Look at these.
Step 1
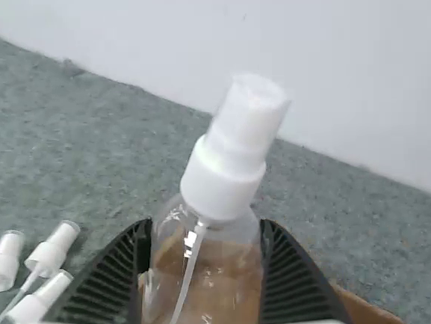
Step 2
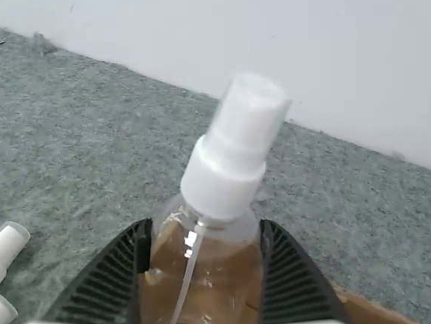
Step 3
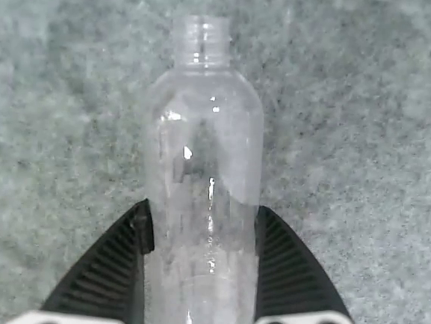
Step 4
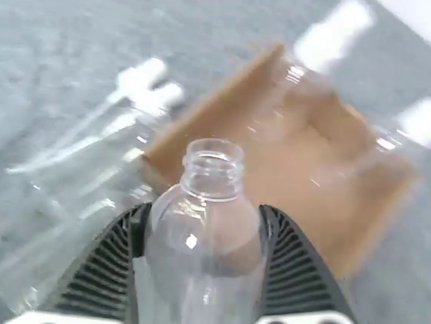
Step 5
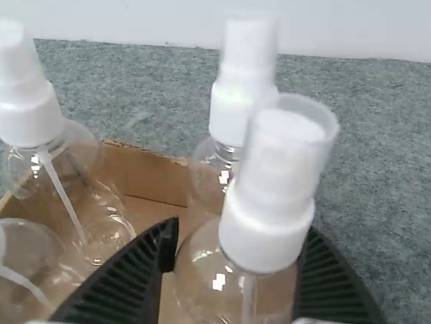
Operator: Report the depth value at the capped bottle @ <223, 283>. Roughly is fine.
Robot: 10 cm
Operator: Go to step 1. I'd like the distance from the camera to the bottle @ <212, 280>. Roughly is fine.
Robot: 12 cm
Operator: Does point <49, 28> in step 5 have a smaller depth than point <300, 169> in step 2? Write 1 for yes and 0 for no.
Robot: 0
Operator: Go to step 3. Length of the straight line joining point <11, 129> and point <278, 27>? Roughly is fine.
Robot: 11 cm
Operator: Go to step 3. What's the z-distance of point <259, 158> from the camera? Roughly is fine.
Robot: 13 cm
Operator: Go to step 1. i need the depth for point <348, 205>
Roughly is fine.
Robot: 37 cm
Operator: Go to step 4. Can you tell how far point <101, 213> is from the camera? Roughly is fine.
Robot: 27 cm
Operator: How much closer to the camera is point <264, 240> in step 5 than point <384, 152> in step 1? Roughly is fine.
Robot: 31 cm
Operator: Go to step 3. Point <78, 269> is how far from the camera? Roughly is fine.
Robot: 9 cm
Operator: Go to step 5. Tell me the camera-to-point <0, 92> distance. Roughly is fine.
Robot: 12 cm
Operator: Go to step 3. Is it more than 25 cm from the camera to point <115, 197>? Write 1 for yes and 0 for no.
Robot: 0
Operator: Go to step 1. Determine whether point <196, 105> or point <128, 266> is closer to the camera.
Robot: point <128, 266>
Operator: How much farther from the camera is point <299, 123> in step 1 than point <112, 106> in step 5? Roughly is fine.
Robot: 10 cm
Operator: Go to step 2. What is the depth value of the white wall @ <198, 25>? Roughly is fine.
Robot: 35 cm
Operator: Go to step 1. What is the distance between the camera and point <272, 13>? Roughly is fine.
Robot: 36 cm
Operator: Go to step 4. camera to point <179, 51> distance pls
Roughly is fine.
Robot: 35 cm
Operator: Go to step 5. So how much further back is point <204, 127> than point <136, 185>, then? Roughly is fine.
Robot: 7 cm
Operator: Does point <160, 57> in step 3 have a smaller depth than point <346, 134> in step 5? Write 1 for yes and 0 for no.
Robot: 1
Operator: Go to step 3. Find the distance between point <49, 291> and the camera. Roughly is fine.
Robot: 15 cm
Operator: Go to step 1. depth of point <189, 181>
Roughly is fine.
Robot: 10 cm
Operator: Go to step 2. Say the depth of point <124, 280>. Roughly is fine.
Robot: 9 cm
